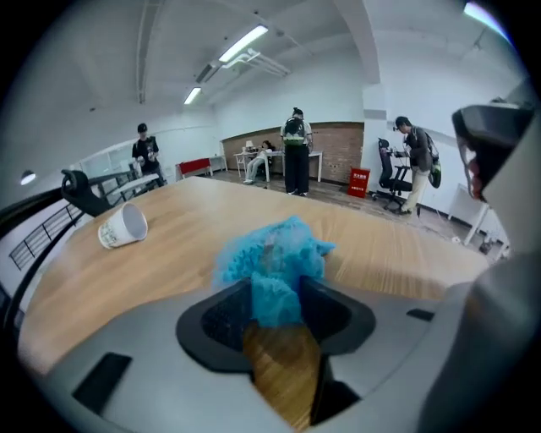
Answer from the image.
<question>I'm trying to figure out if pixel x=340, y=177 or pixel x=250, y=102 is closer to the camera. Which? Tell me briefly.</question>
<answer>Pixel x=340, y=177, by the look of it.</answer>
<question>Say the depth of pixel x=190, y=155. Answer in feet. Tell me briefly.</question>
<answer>Somewhere near 14.4 feet.</answer>
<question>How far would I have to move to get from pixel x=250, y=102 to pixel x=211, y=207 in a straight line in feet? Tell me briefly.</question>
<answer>Just about 14.6 feet.</answer>
